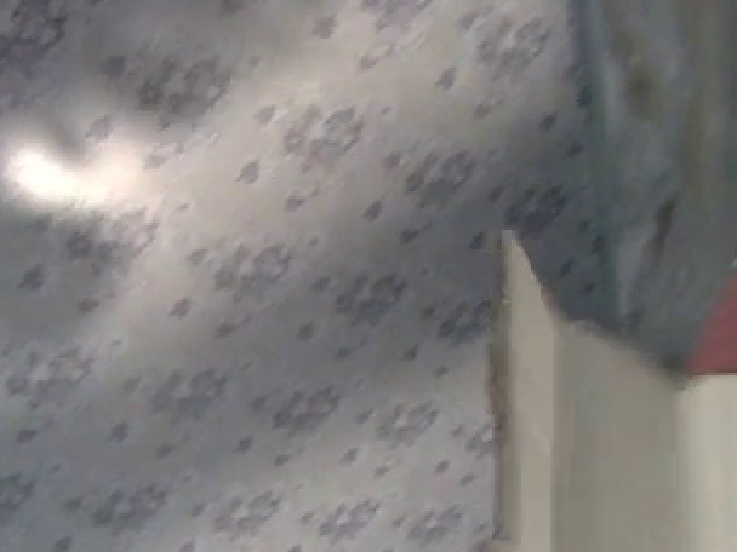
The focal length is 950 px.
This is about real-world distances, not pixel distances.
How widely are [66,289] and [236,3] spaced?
0.172 m

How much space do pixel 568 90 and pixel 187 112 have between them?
248 mm

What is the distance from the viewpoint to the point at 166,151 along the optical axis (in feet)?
1.637

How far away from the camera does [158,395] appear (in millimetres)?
561

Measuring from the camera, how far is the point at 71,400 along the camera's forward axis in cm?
53.4

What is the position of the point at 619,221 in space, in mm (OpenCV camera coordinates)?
(161, -34, 623)

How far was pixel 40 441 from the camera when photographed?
535 millimetres

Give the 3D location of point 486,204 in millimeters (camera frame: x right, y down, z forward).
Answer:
(75, -44, 620)

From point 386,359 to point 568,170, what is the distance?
0.570 ft

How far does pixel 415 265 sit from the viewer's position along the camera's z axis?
61.4cm

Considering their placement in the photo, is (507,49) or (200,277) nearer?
(200,277)

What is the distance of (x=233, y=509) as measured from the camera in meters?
0.631

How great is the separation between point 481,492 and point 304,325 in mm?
249

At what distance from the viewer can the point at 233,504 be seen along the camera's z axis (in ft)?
2.061

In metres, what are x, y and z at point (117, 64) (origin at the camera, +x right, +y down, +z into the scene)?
(-0.122, -0.102, 0.469)

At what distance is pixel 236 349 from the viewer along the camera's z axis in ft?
1.887

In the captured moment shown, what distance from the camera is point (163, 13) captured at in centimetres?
47.0

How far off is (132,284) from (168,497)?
15.8 centimetres
